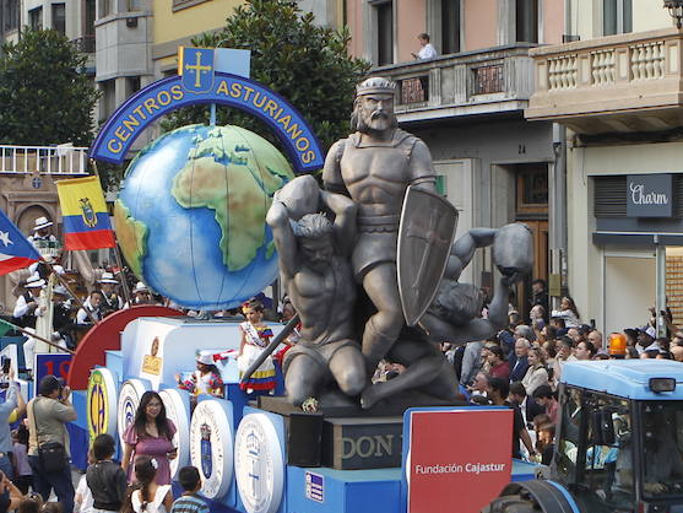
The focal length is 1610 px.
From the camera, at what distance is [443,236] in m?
12.6

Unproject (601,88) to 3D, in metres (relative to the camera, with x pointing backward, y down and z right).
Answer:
(-25.06, -2.61, 4.06)

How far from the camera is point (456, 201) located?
30.6 m

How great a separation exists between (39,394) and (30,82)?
29.0 m

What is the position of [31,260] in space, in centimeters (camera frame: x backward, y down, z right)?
(-1892, 5, -362)

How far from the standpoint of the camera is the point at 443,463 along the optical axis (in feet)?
39.3

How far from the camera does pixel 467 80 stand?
29258 millimetres

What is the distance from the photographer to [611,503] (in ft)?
30.4

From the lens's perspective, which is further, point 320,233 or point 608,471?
point 320,233

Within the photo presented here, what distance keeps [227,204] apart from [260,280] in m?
1.14

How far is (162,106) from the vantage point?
675 inches

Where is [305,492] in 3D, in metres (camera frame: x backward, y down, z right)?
(-12.63, 1.84, -0.28)

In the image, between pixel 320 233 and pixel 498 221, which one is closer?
pixel 320 233

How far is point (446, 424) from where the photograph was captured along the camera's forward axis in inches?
471

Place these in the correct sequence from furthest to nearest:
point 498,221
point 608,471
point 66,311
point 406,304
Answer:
point 498,221
point 66,311
point 406,304
point 608,471

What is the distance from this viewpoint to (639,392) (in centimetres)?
894

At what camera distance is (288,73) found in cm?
2650

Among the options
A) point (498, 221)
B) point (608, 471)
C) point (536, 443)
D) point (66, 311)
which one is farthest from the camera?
point (498, 221)

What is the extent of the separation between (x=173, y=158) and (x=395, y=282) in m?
4.67

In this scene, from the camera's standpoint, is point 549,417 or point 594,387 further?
point 549,417

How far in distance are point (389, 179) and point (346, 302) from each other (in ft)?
3.60

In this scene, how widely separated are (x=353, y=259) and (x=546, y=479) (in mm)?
3697

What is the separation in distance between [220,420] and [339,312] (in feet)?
5.18
